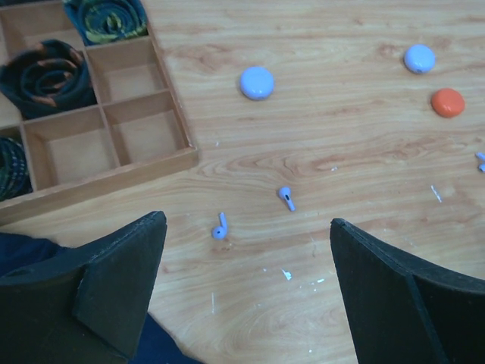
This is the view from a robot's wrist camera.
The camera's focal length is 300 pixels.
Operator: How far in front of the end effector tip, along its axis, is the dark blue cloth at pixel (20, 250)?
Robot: 0.056 meters.
